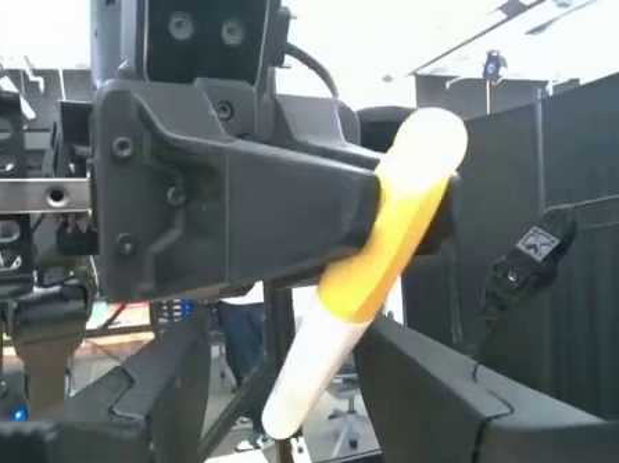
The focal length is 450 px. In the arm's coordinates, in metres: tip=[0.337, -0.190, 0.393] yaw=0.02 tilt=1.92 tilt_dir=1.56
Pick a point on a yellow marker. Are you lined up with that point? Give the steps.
Yellow marker: at (422, 160)
Where the gripper would land if lowered vertically: (294, 416)
Error right in the picture ≈ 0.019 m
Error up in the picture ≈ -0.045 m (measured parallel to the ground, though from here the point appears above the landing spot)
Picture right, in the arm's axes = (cos(yaw), sin(yaw)) = (cos(0.02), sin(0.02)) = (1.000, 0.020)
Picture up, in the arm's axes = (-sin(yaw), cos(yaw)) = (-0.020, 1.000)
Move = error right × picture right + error up × picture up = 0.019 × (1.000, 0.020) + (-0.045) × (-0.020, 1.000) = (0.020, -0.045) m
Target = tip + move = (0.337, -0.190) + (0.020, -0.045) = (0.357, -0.235) m
Length of the move = √(0.020² + (-0.045)²) = 0.049 m
Lined up (within 0.02 m)? 0.049 ≥ 0.02, so no
